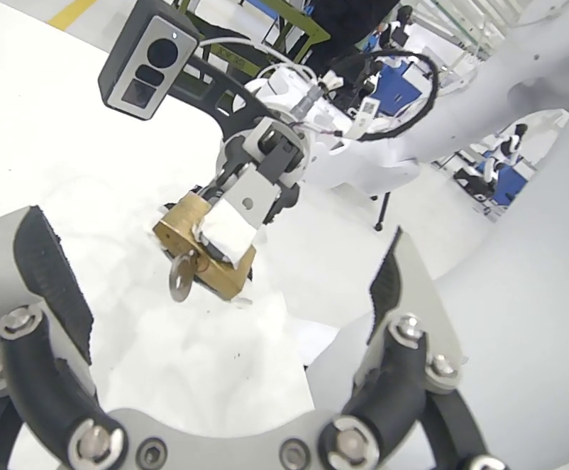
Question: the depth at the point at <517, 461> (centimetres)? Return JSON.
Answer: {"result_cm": 33.4}

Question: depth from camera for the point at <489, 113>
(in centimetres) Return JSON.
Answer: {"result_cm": 46.8}

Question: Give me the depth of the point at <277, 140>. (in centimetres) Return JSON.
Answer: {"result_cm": 17.4}

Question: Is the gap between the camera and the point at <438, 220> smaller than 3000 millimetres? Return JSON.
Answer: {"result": false}

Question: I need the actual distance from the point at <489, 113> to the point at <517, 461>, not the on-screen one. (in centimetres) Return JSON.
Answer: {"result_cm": 39.5}

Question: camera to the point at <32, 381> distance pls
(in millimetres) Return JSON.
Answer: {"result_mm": 60}

